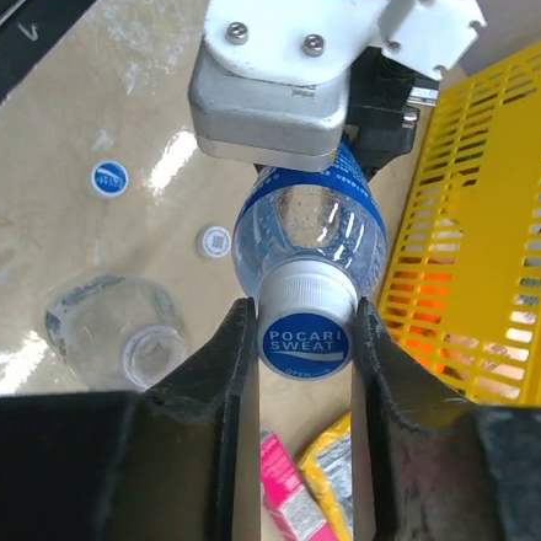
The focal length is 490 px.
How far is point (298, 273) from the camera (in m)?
0.136
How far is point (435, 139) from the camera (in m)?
0.595
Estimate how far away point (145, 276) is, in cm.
41.7
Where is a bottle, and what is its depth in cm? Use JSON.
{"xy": [309, 252], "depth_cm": 14.7}
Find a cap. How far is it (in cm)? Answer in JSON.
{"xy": [306, 295], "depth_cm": 13.0}
